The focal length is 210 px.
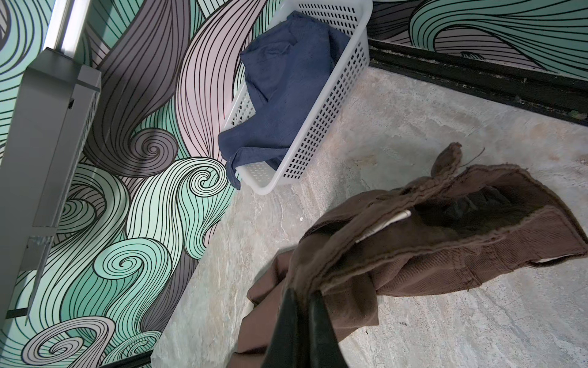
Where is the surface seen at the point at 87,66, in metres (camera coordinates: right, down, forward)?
(-0.325, -0.162, 0.312)

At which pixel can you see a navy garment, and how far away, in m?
(286, 79), 0.384 m

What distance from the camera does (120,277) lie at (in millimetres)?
576

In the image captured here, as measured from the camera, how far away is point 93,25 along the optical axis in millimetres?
321

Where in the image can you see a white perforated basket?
[322, 120]

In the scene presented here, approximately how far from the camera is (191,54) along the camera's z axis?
0.415 metres

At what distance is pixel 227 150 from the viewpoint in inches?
19.27

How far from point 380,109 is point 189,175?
0.484m

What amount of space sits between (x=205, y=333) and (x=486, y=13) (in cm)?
85.2

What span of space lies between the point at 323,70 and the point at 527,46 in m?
0.277

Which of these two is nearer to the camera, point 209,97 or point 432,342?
point 432,342

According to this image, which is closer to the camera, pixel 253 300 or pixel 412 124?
pixel 412 124

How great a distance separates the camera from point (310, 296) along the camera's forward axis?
3.39 inches

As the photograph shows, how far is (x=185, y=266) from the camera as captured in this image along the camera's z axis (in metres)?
0.692

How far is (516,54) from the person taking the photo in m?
0.289

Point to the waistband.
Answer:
(446, 229)

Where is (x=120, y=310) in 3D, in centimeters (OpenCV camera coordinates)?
(-55.5, 36.7, 62.8)

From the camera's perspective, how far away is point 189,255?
67.7 cm

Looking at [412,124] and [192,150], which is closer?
[412,124]

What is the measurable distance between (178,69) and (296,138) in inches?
11.43
